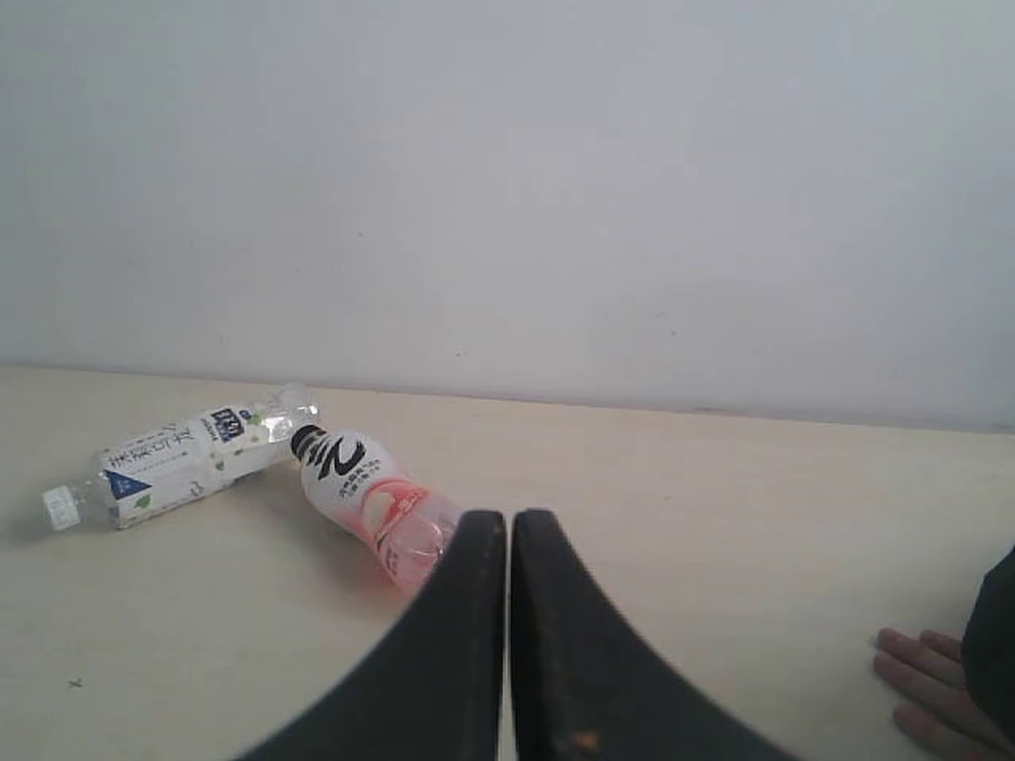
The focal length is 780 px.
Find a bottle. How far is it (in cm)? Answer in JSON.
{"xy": [192, 458], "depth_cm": 61.2}
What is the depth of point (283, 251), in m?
0.754
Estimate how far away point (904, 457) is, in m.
0.720
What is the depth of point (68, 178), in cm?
73.8
